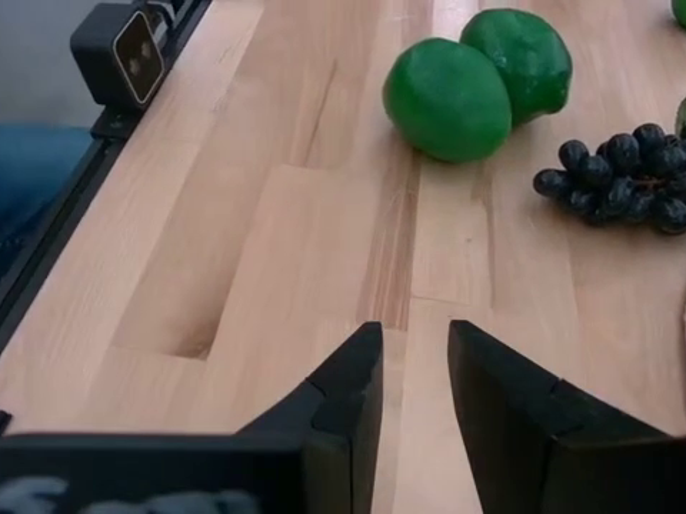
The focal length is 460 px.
How far away does point 626,287 sit from the point where this was shot? In meters, please. Answer in JSON.
Answer: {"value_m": 0.256}
What's the distance from my viewpoint to point 290,447? In meters, please. Answer in JSON.
Answer: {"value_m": 0.035}
What depth would a depth sensor at the camera report for point 57,237? In meters, please. Answer in JSON.
Answer: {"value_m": 0.253}
Give the 3D distance separating point 586,52 and point 626,287. In meters, please. Answer in JSON.
Answer: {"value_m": 0.238}
Depth of point 425,244 from the viewer? In meters, please. Answer in JSON.
Answer: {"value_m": 0.264}
Compute the depth of point 586,52 in camera coordinates. In meters, please. Answer in JSON.
Answer: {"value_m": 0.384}
Measure point 460,439 to point 425,244, straight line. In meters, please. Answer in JSON.
Answer: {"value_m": 0.107}
